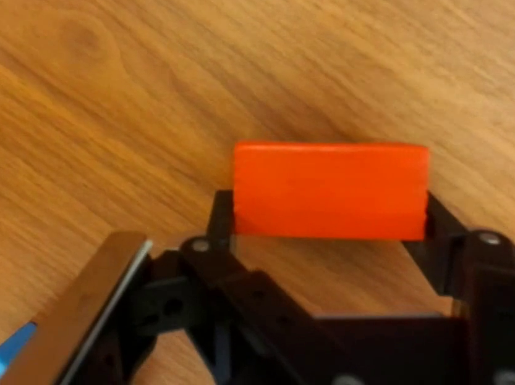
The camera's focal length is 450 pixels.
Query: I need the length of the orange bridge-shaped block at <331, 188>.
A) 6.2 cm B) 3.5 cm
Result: A) 6.2 cm
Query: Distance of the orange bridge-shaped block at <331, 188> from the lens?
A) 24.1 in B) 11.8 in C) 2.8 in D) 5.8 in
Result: D) 5.8 in
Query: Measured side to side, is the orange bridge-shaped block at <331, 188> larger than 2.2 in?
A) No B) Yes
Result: A) No
